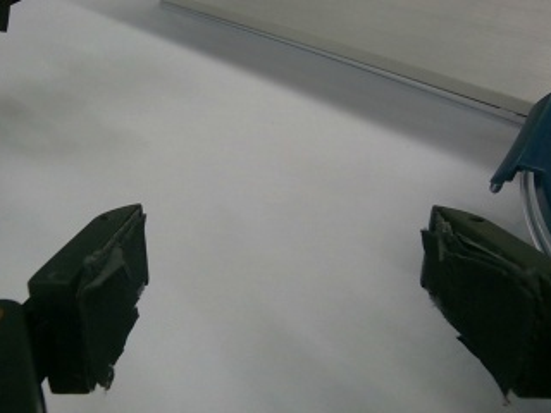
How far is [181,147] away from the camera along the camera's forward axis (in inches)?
9.98

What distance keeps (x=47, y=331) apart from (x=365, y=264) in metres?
0.154

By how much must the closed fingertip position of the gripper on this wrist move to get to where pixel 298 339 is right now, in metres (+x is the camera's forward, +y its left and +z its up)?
(0.060, -0.009, -0.053)

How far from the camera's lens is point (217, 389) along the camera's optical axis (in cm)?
16.3

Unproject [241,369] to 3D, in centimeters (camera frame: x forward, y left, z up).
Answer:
(16.7, 1.5, -7.3)

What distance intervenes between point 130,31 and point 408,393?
0.371 metres

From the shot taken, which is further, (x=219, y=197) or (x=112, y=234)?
(x=219, y=197)

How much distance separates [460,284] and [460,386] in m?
0.098

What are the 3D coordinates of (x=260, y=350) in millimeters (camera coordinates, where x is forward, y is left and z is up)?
(171, 7, -66)

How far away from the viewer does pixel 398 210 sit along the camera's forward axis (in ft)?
0.684

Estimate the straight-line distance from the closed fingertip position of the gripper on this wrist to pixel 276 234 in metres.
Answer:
0.094

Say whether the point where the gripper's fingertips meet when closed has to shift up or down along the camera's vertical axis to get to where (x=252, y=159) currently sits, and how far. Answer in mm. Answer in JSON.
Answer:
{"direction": "up", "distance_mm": 39}

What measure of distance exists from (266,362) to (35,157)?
0.725ft

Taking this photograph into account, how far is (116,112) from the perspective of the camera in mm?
282

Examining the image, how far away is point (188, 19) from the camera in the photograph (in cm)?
35.5

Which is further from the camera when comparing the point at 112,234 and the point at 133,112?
the point at 133,112

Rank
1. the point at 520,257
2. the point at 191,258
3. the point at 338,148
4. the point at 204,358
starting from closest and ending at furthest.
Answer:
1. the point at 520,257
2. the point at 204,358
3. the point at 191,258
4. the point at 338,148

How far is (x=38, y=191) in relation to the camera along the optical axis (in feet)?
0.787

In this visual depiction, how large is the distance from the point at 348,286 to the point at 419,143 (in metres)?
0.106

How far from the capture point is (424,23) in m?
0.287

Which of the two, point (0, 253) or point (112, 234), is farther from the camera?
point (0, 253)

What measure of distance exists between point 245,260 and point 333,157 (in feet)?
0.286

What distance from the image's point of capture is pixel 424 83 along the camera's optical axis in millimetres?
257

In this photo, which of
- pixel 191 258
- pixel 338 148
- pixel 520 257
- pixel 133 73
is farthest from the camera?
pixel 133 73

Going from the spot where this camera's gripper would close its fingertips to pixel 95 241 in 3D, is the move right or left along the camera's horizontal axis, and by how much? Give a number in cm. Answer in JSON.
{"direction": "left", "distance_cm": 3.9}

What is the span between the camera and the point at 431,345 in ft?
0.546

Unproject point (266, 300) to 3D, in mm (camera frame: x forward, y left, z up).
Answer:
(185, 5, -46)
